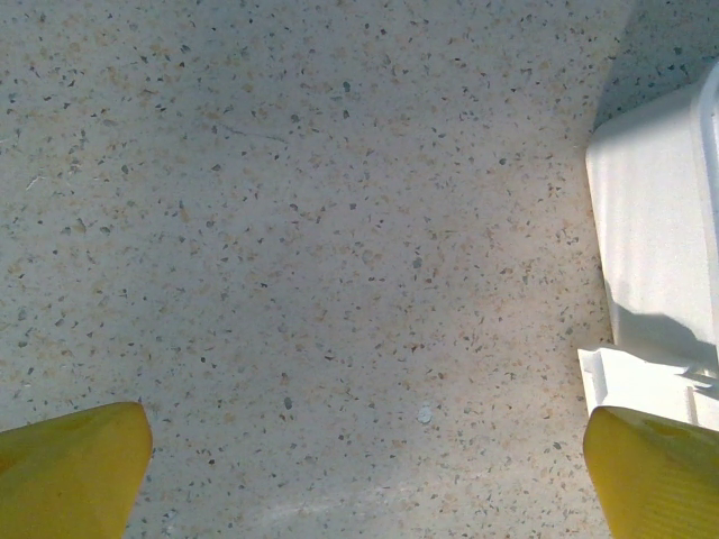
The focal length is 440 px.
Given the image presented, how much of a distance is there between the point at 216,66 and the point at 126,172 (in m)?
0.057

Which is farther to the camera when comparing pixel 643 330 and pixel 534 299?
pixel 534 299

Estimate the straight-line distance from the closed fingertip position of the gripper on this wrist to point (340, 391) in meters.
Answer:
0.107

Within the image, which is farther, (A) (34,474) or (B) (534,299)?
(B) (534,299)

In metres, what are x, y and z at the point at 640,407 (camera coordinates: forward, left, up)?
(0.181, -0.118, -0.058)

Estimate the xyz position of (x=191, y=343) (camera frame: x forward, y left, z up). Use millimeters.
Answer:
(185, 71, -31)

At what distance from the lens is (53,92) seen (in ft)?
0.560

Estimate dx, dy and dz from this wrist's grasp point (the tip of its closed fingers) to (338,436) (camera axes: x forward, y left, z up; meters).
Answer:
(0.105, 0.011, -0.042)

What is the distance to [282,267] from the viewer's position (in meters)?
0.190

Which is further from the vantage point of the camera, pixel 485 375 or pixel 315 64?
pixel 485 375

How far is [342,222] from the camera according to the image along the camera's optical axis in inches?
7.60

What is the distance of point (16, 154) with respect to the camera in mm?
170

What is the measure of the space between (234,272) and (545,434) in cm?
16.9

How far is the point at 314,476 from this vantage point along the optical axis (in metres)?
0.197

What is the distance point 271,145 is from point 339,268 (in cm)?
6.0

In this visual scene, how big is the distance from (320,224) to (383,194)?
0.102ft

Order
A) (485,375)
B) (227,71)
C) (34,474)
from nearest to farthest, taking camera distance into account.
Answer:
(34,474) → (227,71) → (485,375)

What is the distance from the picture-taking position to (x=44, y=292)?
174 mm

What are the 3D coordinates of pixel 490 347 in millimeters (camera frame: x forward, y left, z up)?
(208, -62, -38)

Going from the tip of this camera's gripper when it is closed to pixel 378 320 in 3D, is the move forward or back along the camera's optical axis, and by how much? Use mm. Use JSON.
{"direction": "forward", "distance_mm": 105}

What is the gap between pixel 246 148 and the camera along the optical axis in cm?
18.4

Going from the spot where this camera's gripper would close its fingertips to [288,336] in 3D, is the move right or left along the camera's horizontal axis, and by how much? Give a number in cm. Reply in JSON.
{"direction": "left", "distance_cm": 3.2}

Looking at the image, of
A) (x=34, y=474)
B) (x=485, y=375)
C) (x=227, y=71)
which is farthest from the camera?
(x=485, y=375)

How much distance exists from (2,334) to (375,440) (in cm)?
16.1

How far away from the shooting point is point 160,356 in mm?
183

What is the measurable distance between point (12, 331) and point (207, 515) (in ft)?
0.365

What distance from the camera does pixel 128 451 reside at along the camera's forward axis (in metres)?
0.087
